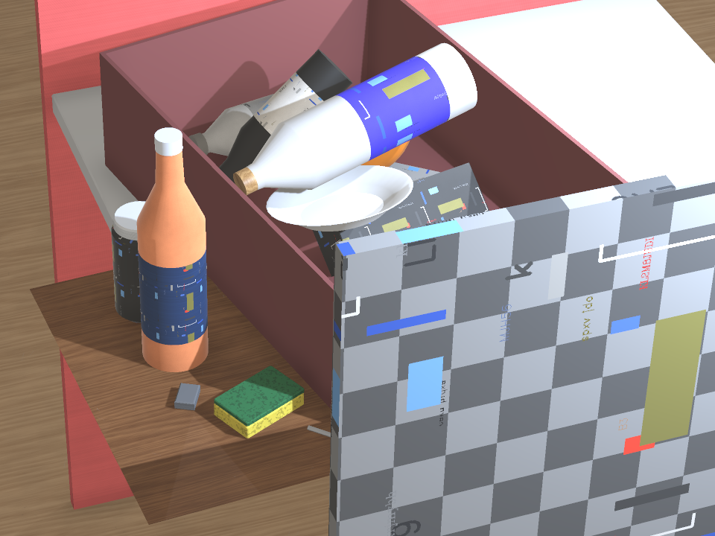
Would the plate near (342, 199) be farther from the viewpoint than the point at (632, 473)? Return a boolean.
true
Distance from camera to the bottle near (363, 122): does it exceed 1.5 meters? Return a boolean.
true
Tell me how far into the scene the block near (187, 396) sits, measured from the camera. Use m. A rough figure will do. Leave out the unit.
2.6
Tell me how far into the scene the point at (313, 351) sits, measured from the camera. Use m. A rough figure will do. Leave out the unit.
2.5
Depth reading at the point at (649, 309)? Use m. A rough figure will do. Leave out the unit.
2.1
What depth does the camera see the point at (474, 40) at? Use m. A rough figure will do. Leave out the unit.
3.2
From the camera, how far is the point at (413, 218)? Use m. A rough figure will do. Leave out the unit.
2.7
How far off is the point at (305, 298) from whoever took this picture? Use m. A rough figure will do. Leave out the unit.
2.5
